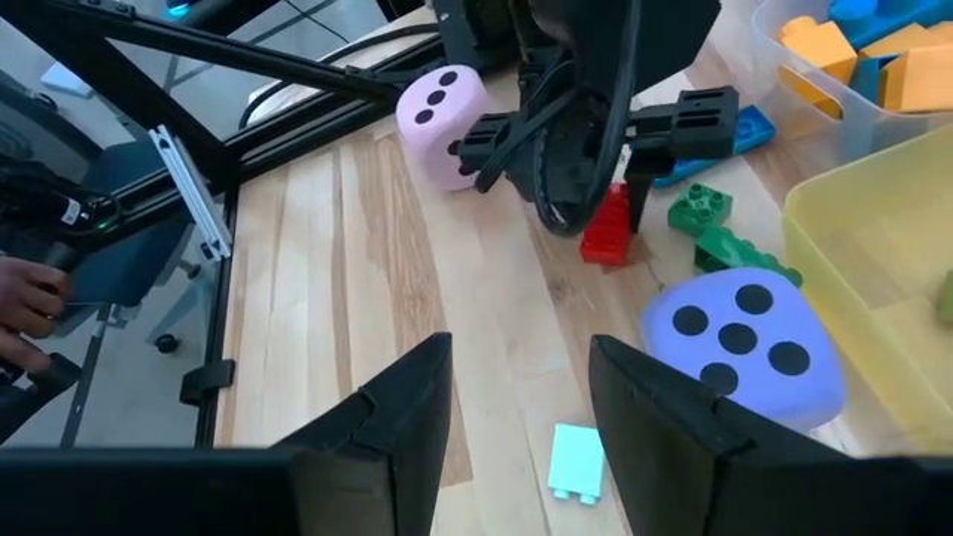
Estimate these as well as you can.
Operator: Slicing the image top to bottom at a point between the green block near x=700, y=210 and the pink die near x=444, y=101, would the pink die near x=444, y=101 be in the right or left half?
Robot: left
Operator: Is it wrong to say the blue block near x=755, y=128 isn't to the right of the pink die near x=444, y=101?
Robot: yes
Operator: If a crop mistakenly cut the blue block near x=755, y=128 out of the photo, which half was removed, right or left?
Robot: right
